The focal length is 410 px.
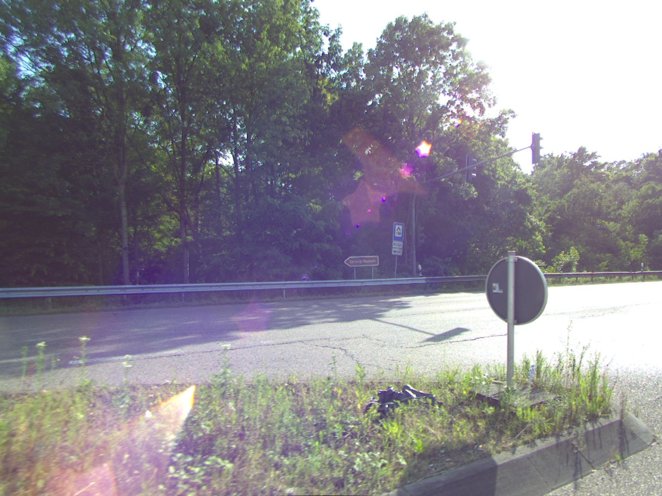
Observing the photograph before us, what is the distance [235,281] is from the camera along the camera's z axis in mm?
15680

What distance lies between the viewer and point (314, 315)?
10.4 meters

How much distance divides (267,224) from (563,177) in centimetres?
5738

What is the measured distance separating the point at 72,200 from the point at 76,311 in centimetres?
708

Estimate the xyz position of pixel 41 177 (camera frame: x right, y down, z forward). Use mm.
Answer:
(-10778, -2531, 15144)

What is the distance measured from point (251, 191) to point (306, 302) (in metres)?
11.1

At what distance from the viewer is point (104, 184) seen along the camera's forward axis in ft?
55.2

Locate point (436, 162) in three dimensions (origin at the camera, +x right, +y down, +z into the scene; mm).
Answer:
(6065, -4715, 23474)

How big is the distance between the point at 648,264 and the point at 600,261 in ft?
29.6

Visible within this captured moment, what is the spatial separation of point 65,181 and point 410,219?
54.2 feet

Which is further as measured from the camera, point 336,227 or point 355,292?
point 336,227

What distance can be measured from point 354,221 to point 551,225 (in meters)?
34.5

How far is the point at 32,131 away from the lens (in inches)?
621

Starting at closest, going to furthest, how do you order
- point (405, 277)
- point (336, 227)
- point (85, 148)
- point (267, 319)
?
point (267, 319), point (85, 148), point (405, 277), point (336, 227)

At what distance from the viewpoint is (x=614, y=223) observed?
4707 centimetres

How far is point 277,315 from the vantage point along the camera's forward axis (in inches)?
420

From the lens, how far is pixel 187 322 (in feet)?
30.5

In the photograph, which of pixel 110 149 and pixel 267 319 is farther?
pixel 110 149

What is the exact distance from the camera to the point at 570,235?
39716 mm

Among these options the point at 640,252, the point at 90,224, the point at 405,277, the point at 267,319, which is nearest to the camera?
the point at 267,319

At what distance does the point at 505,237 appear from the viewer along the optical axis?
3364 centimetres

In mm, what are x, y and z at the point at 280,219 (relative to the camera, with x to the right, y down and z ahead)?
(-2393, -1279, 19257)

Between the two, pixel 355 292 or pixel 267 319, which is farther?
pixel 355 292
